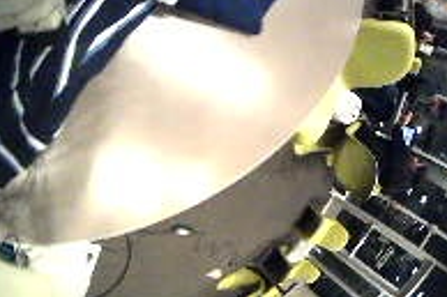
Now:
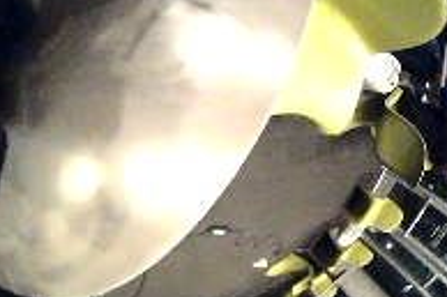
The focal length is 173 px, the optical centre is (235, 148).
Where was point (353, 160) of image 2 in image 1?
[308, 181]
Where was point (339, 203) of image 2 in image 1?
[290, 222]
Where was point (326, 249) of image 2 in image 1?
[276, 264]
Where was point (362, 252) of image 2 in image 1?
[310, 269]
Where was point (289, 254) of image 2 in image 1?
[241, 267]
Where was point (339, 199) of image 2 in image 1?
[290, 217]
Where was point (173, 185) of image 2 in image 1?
[301, 100]
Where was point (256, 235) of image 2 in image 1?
[214, 242]
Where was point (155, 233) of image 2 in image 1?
[278, 133]
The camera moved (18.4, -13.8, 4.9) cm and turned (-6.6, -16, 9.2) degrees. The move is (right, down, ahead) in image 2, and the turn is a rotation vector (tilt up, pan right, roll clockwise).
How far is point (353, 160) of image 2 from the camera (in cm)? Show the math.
Match in image 1: (308, 181)
Lens distortion: too large to triangulate
Estimated depth ≈ 178.9 cm
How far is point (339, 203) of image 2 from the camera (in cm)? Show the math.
Match in image 1: (290, 222)
Lens distortion: too large to triangulate
Estimated depth ≈ 212.1 cm
